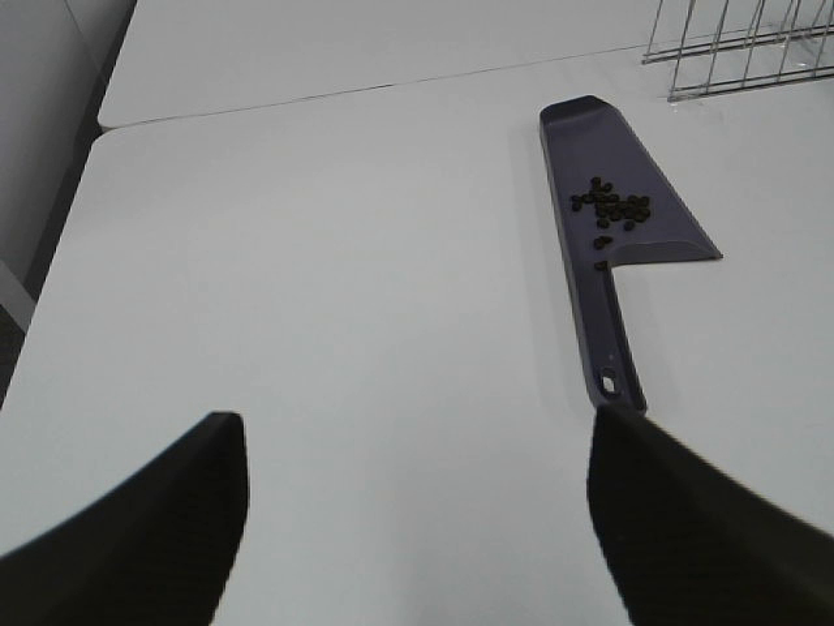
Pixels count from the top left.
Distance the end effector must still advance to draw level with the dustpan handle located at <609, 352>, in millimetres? 271 mm
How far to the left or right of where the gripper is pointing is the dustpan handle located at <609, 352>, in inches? right: 5.1 in
